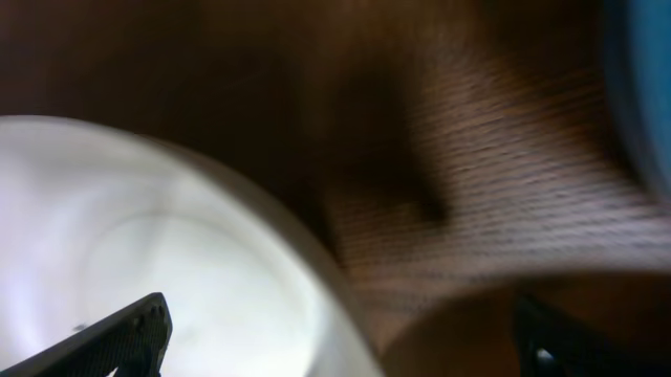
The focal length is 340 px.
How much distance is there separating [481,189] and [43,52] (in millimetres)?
179

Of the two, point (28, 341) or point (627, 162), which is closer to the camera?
point (627, 162)

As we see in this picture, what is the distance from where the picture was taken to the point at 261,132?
5.01 inches

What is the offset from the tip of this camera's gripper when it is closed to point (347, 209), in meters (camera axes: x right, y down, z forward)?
(0.006, -0.026, 0.034)

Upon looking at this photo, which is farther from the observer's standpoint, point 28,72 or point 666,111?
point 28,72

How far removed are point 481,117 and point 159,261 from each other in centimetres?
14.4

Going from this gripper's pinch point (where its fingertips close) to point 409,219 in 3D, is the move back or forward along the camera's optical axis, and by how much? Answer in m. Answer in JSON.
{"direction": "forward", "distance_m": 0.030}

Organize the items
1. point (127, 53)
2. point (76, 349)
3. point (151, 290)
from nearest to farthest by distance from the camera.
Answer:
point (76, 349) < point (127, 53) < point (151, 290)

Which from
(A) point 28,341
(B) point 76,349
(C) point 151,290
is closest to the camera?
(B) point 76,349

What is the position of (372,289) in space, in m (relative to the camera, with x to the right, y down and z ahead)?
(0.016, 0.041, 0.135)

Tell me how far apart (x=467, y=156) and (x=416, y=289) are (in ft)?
0.178

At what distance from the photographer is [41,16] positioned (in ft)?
0.436

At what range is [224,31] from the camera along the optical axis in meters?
0.120

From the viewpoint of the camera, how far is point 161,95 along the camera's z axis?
0.131m

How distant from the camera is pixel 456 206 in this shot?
0.120 m

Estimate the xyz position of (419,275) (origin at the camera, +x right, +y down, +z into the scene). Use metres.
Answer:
(0.033, 0.034, 0.130)

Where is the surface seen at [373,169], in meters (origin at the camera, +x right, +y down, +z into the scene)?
(0.015, -0.007, 0.123)

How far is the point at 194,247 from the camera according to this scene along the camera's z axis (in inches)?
5.75

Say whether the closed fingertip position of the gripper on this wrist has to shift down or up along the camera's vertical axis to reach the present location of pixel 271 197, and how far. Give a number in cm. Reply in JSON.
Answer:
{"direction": "up", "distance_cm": 3.1}

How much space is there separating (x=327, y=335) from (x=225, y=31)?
0.126 meters

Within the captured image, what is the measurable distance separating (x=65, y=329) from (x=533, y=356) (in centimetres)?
21.2

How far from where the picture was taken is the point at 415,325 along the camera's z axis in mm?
135

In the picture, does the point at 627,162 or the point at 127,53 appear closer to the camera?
the point at 627,162

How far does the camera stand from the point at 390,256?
130 millimetres

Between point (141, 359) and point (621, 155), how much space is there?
15.1 cm

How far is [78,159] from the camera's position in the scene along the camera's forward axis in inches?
5.69

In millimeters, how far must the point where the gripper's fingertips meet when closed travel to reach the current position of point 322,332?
57
